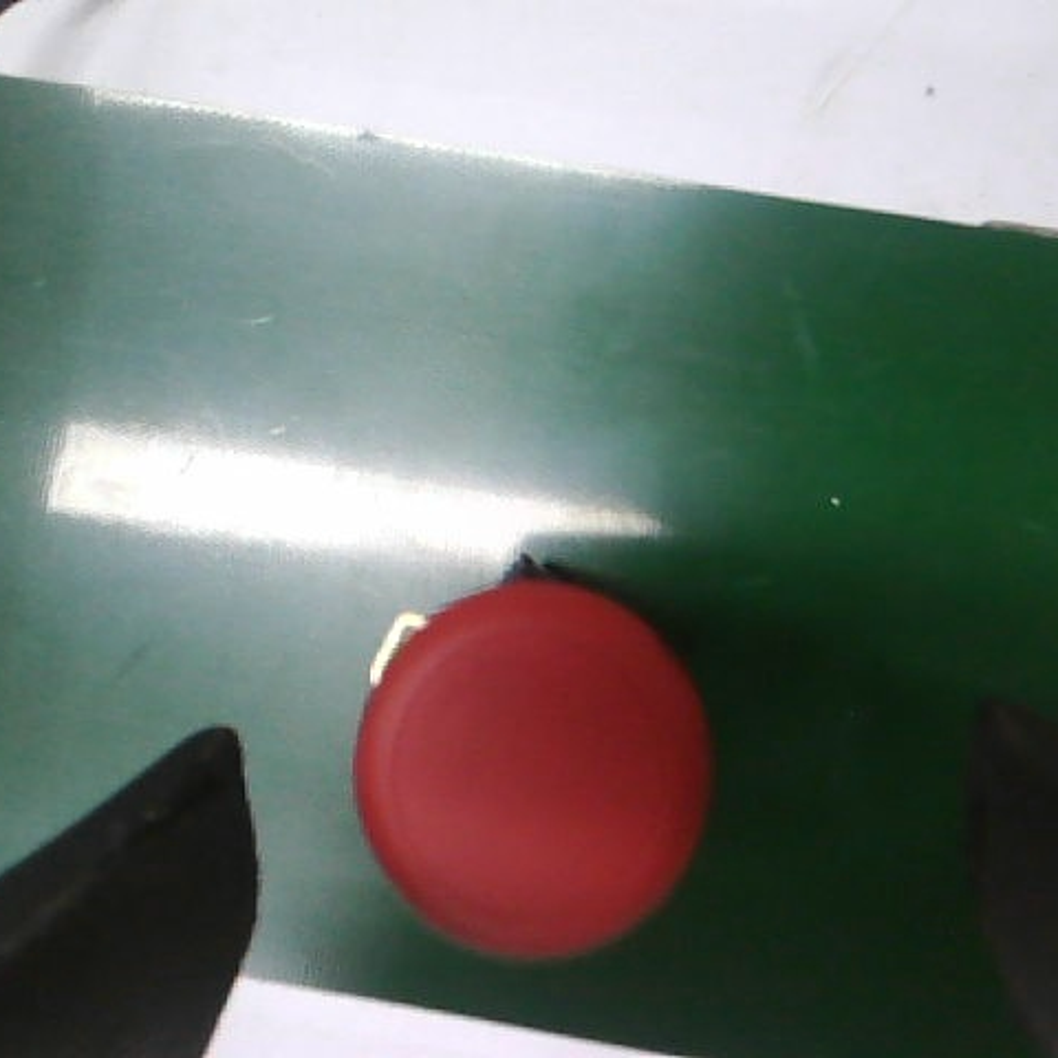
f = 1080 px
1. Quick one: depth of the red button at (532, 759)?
Maybe 128 mm.
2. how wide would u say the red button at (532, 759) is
Around 42 mm, I'd say.
